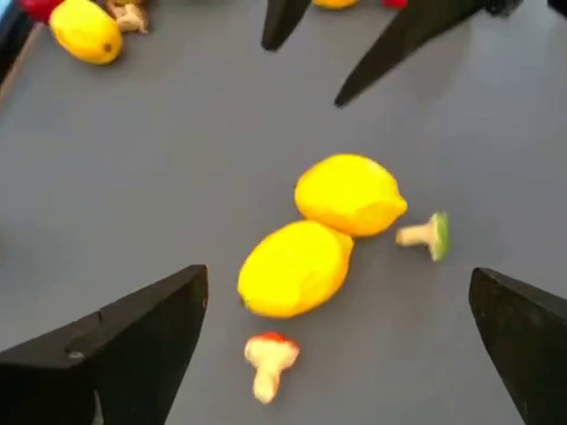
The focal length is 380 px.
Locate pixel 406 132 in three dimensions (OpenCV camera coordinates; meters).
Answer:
(0.098, -0.063, 0.297)

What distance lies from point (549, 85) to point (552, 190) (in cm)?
10.3

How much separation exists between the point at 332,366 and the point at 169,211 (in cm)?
16.2

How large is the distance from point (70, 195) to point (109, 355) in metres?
0.287

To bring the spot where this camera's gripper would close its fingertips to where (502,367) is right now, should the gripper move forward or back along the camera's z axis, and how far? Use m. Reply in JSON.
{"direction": "back", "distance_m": 0.021}

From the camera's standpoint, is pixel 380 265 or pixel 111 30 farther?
pixel 111 30

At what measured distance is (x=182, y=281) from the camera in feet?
0.304

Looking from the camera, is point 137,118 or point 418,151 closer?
point 418,151

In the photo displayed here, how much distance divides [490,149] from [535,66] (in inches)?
3.96

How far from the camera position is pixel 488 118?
0.294 metres

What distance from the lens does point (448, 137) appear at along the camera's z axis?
11.43 inches

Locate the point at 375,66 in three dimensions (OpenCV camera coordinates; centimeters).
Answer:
(3.8, -6.0, 15.5)

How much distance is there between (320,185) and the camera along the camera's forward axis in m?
0.238

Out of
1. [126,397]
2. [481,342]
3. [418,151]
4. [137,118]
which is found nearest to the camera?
[126,397]

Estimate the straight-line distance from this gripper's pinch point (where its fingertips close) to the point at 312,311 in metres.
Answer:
0.142

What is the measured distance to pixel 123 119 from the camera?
344 mm

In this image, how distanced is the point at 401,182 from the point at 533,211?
92 millimetres

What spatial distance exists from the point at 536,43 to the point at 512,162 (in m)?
0.136

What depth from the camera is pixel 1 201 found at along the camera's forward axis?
31.9cm

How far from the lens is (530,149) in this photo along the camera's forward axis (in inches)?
10.85

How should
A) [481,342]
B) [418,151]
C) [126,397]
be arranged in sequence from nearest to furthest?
1. [126,397]
2. [481,342]
3. [418,151]

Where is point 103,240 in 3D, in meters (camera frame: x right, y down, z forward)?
(-0.133, 0.021, 0.290)

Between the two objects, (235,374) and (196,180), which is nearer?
(235,374)

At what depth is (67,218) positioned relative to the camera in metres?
0.303

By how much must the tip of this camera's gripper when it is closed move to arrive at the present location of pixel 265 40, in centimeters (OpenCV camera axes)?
(-2.5, -9.8, 6.5)

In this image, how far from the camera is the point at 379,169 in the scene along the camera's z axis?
241 mm

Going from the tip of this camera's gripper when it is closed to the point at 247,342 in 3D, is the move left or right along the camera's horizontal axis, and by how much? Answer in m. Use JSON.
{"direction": "left", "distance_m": 0.038}
